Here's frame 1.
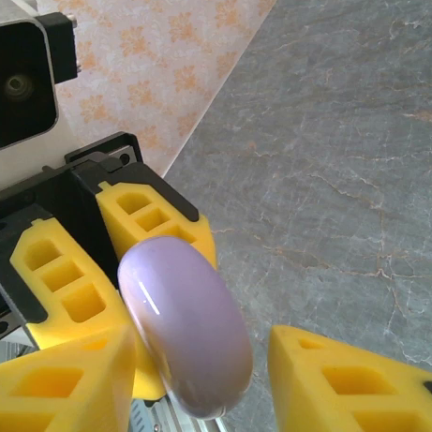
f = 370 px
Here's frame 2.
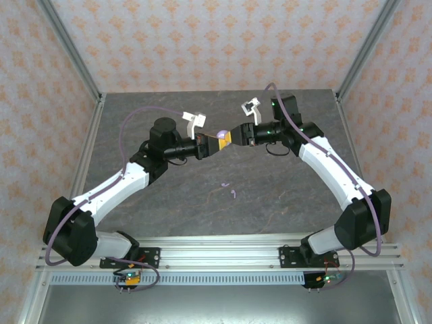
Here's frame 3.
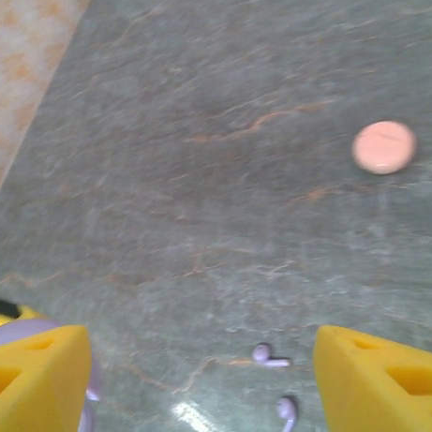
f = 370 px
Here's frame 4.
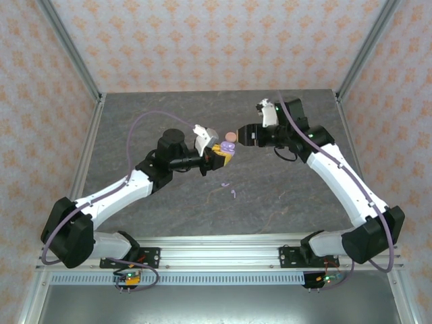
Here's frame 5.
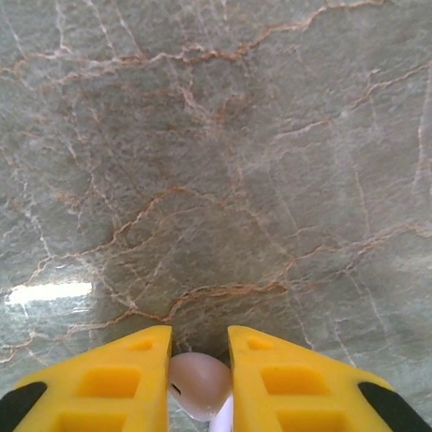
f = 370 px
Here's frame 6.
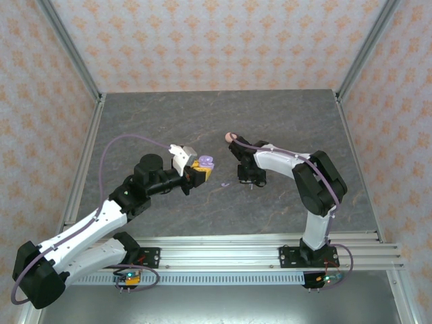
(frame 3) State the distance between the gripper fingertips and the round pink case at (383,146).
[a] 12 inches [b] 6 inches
a

